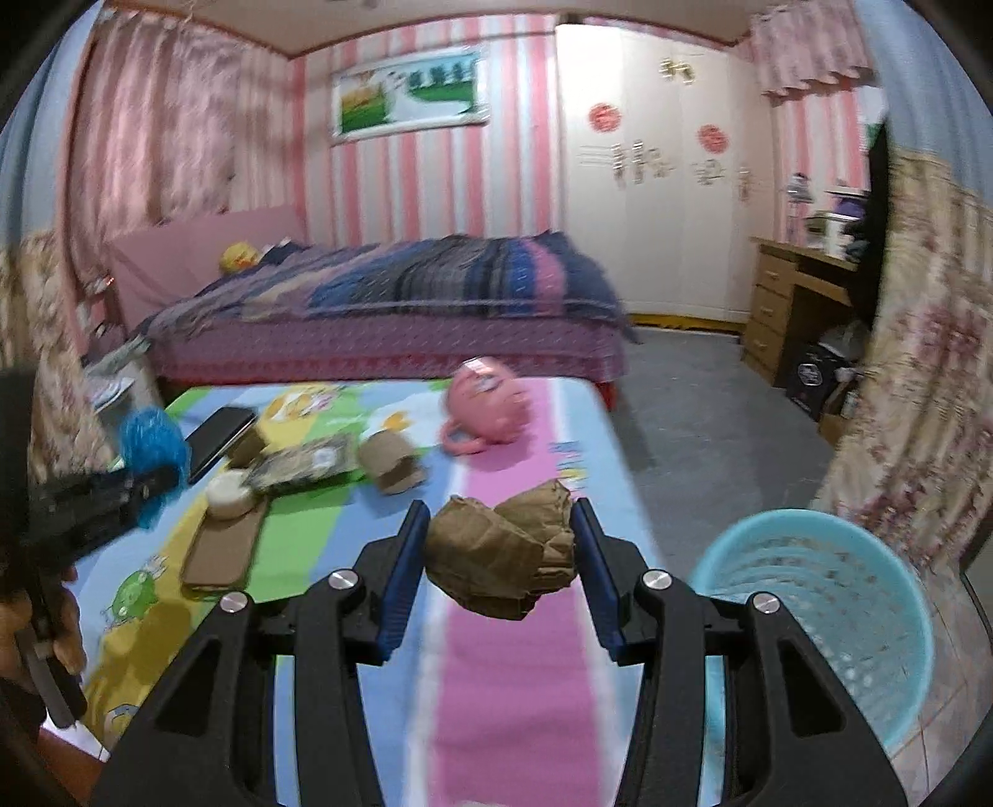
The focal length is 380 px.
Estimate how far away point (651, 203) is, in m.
2.059
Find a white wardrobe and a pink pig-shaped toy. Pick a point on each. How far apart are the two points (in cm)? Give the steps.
White wardrobe: pixel (667, 200), depth ≈ 203.1 cm
Pink pig-shaped toy: pixel (488, 401), depth ≈ 37.5 cm
Difference in the image plane ≈ 172.6 cm
Depth difference = 203.1 - 37.5 = 165.6 cm
Total distance = sqrt(difference in the image plane^2 + depth difference^2) = sqrt(172.6^2 + 165.6^2) = 239.2 cm
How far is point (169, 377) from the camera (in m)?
1.292
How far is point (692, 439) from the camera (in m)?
1.263
